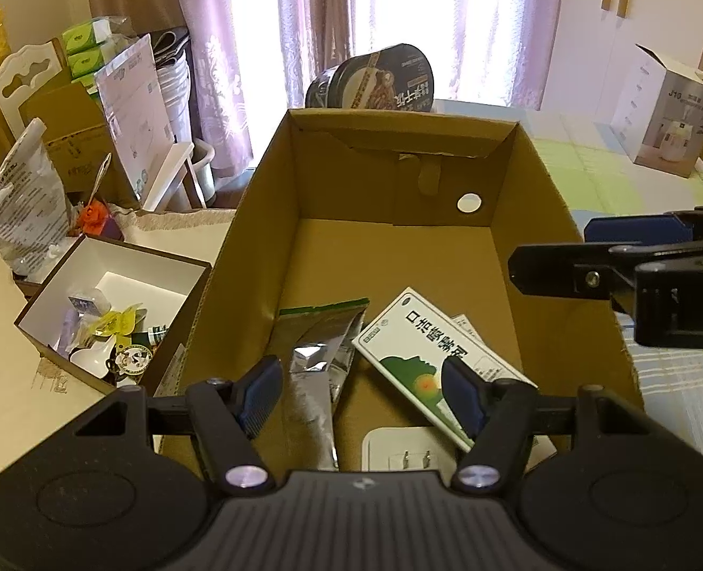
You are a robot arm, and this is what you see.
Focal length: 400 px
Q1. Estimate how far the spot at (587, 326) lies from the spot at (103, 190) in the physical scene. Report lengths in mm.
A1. Best guess: 1122 mm.

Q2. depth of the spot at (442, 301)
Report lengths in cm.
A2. About 34.5 cm.

